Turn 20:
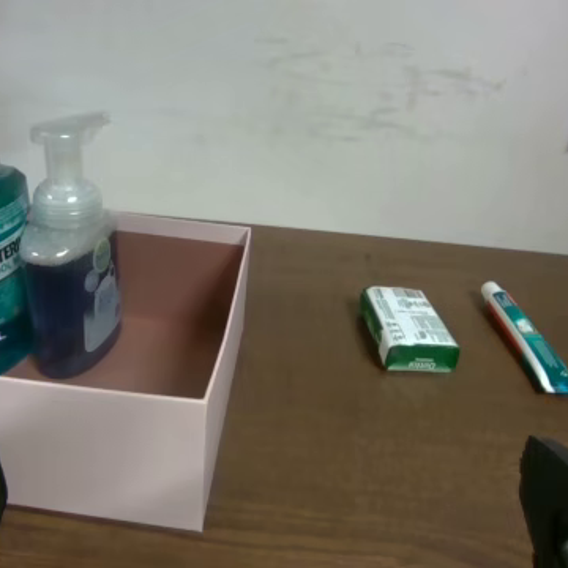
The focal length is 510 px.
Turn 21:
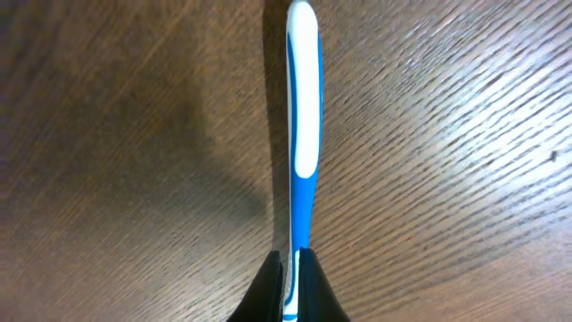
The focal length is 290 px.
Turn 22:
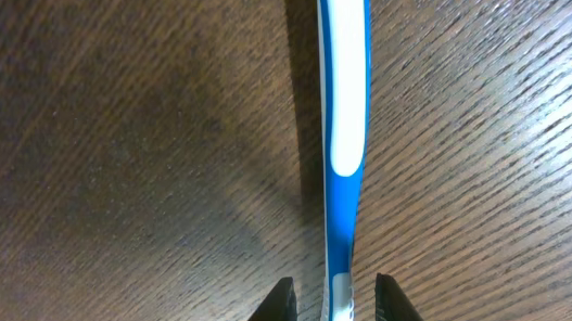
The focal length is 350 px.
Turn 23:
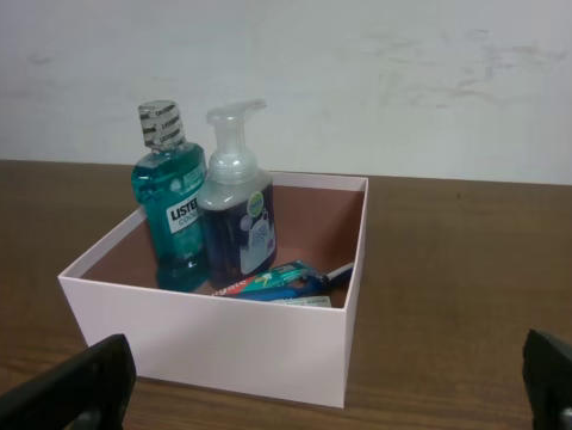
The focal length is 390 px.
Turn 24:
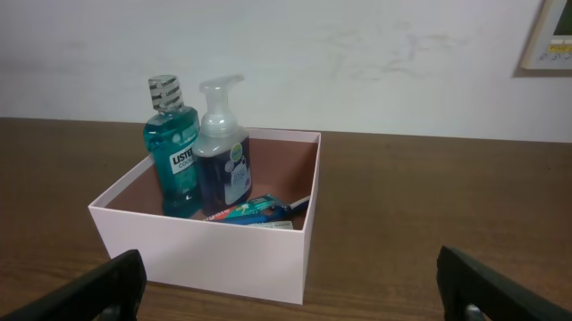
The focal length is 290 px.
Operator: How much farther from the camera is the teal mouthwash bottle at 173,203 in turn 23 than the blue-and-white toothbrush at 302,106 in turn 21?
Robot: 0.240 m.
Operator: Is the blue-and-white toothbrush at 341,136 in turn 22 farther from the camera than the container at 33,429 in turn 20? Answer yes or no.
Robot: No.
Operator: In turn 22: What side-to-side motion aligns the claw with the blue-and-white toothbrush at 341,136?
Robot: Right 0.003 m.
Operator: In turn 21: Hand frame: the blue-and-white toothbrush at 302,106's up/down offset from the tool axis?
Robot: Up 0.049 m.
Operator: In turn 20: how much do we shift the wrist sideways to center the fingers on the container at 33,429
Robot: Left 0.099 m.
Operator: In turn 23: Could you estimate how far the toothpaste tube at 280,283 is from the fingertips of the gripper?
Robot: 0.278 m.
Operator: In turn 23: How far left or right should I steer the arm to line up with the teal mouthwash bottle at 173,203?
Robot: Left 0.125 m.
